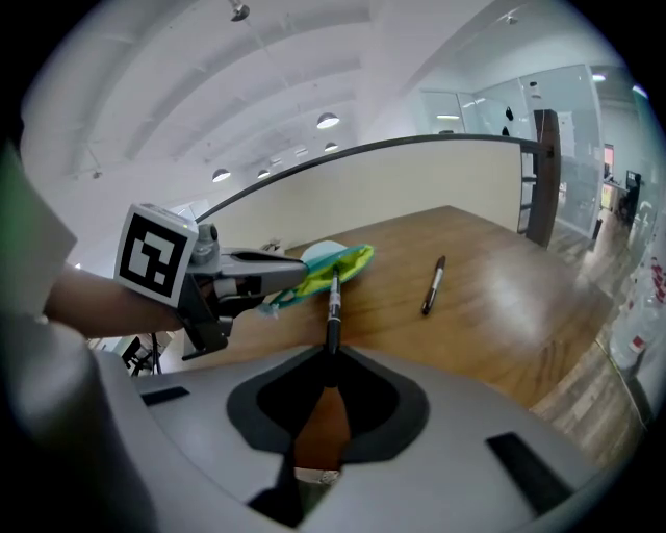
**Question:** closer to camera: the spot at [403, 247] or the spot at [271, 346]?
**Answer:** The spot at [271, 346].

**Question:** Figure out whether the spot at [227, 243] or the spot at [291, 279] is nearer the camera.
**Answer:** The spot at [291, 279].

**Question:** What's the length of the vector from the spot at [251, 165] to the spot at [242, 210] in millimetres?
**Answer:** About 4917 millimetres.

